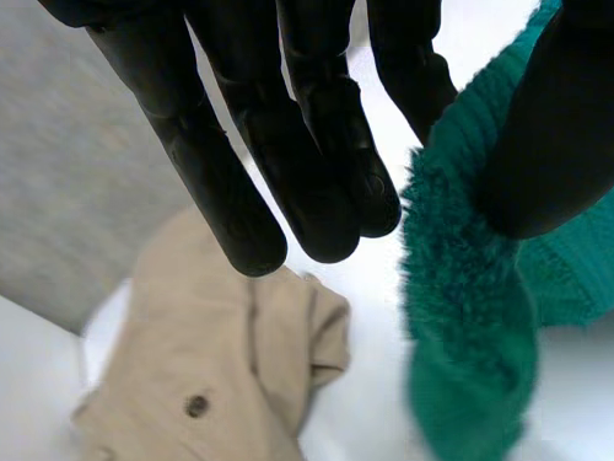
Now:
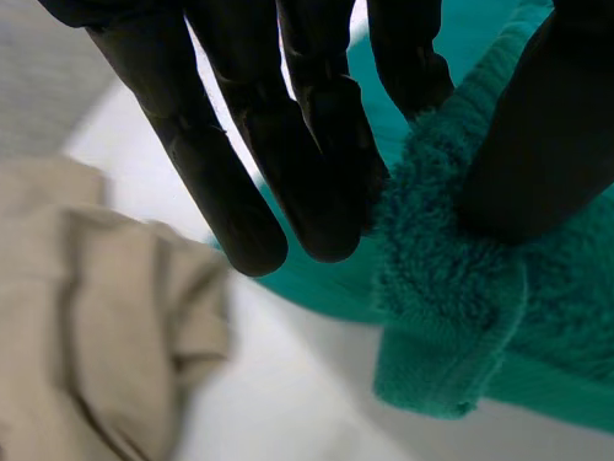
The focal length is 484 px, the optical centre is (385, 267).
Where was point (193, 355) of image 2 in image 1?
[322, 365]
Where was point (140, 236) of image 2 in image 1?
[301, 281]
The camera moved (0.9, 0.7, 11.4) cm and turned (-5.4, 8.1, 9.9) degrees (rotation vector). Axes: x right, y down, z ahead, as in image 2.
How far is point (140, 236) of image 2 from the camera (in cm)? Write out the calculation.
Match in image 1: (301, 281)
Lens distortion: small
Without the rotation = (301, 281) rotated by (5.4, -8.1, -9.9) degrees = (228, 256)
Shift in x = 228 - 140 = 88 px
Pixels from centre = 228 - 385 = -157 px
Depth = (focal length * move right - pixels from centre * move ahead) / shift = (484 * 0.9 - (-157) * 11.4) / 88 = (435.6 - (-1789.8)) / 88 = 2225.4 / 88 = 25.3 cm
